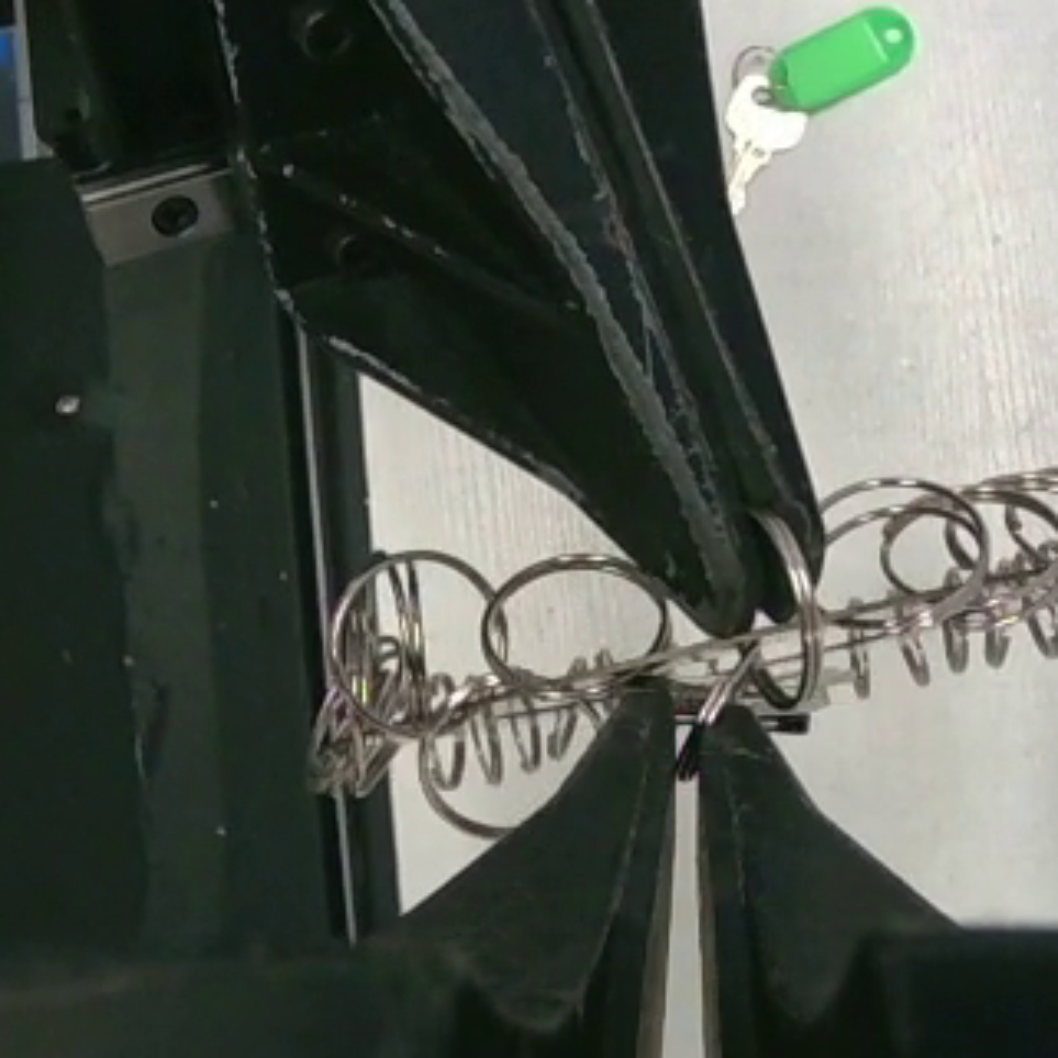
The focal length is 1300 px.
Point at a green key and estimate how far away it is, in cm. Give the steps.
Pixel: (868, 44)
Endpoints: (771, 94), (911, 28)
Size in the image = √((911 - 771)² + (94 - 28)²) = 155 px
True size ≈ 4.9 cm
Depth = focal length · true size / size in the image = 1300 · 4.9 / 155 = 41.1 cm
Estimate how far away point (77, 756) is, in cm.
44.7
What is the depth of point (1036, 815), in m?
0.412
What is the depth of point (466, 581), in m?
0.434
